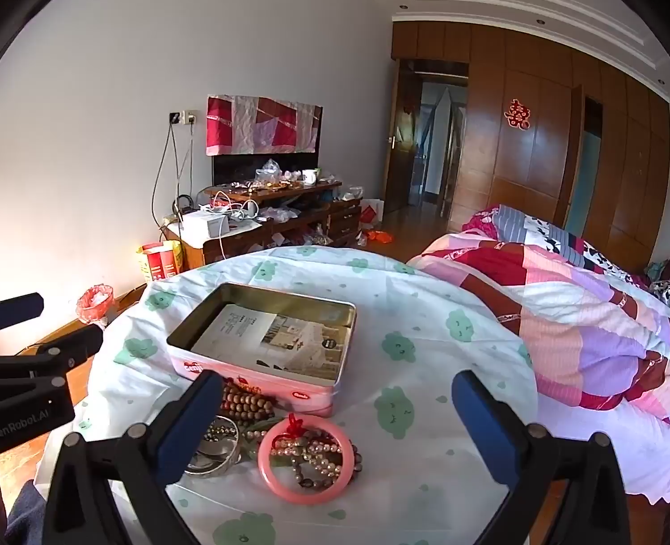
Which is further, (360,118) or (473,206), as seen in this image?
(473,206)

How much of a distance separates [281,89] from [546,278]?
1.93 metres

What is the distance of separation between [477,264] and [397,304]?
496 millimetres

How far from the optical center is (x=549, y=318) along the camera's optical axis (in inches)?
19.66

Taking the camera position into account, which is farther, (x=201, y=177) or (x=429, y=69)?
(x=429, y=69)

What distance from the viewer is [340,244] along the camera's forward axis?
2.15m

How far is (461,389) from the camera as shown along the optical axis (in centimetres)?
8.8

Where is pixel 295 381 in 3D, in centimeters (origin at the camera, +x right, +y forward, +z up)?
(-3.5, 22.7, -9.6)

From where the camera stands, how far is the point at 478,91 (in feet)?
7.13

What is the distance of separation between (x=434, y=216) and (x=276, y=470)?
13.317ft

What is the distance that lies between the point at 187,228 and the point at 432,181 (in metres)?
4.39

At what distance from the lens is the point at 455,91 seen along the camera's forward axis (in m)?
3.09

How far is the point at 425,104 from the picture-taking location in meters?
3.64

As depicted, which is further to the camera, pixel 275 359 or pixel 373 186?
pixel 373 186

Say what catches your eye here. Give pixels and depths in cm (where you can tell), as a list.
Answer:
- patchwork quilt (589, 329)
- shiny silver bangle (217, 454)
- open pink metal tin (262, 382): 23.6 cm
- pink round bangle (306, 461)
- brown wooden bead string (246, 402)

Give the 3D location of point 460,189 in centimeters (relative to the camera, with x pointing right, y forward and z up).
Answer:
(140.7, 276.7, 95.0)

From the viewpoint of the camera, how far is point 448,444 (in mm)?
208

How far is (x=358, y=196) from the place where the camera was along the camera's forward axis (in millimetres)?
2039
